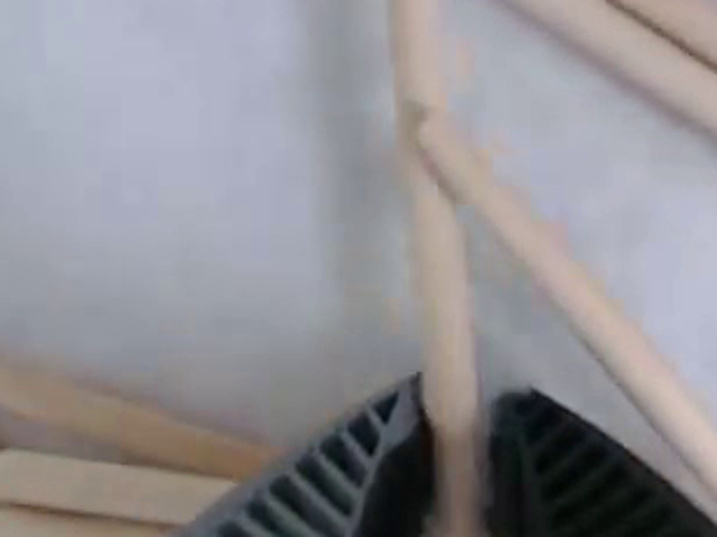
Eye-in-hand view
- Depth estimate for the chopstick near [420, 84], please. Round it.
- around 0.12 m
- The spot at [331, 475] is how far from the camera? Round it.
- around 0.11 m
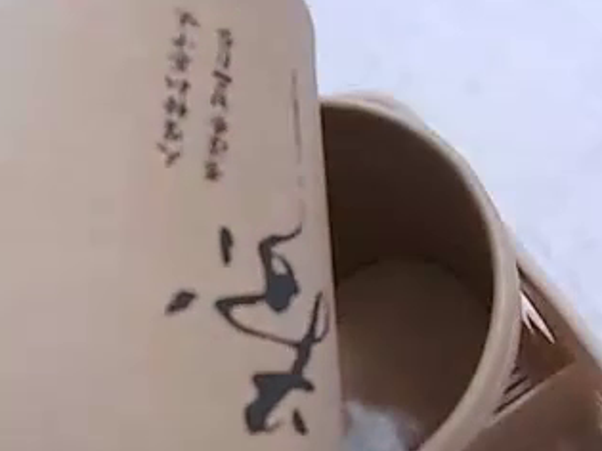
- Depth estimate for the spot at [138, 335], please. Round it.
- around 0.10 m
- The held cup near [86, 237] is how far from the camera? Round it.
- around 0.11 m
